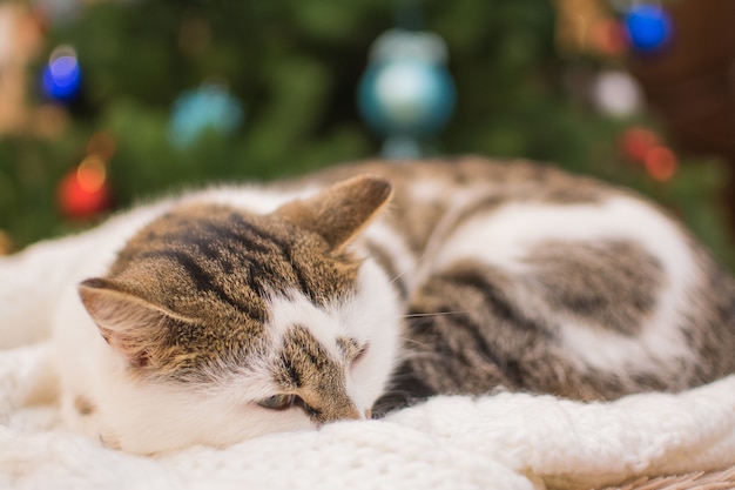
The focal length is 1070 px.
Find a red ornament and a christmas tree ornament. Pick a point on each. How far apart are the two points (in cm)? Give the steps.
Red ornament: pixel (85, 190), depth ≈ 79.2 cm
Christmas tree ornament: pixel (406, 89), depth ≈ 78.6 cm
Gap across the image ≈ 24.8 cm
Depth gap = 79.2 - 78.6 = 0.6 cm
Distance = √(gap across the image² + depth gap²) = √(24.8² + 0.6²) = 24.8 cm
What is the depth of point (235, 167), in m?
0.818
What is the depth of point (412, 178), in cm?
69.9
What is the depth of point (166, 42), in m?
0.896
